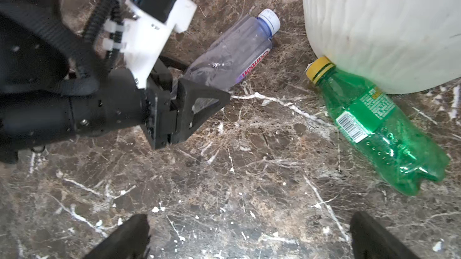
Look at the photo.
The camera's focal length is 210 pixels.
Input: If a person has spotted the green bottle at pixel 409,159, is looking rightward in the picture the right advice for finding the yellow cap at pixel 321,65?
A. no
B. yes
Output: A
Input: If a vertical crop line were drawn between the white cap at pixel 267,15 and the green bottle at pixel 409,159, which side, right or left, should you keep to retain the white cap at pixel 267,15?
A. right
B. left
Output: B
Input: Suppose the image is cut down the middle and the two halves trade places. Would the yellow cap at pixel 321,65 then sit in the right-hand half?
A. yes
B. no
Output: B
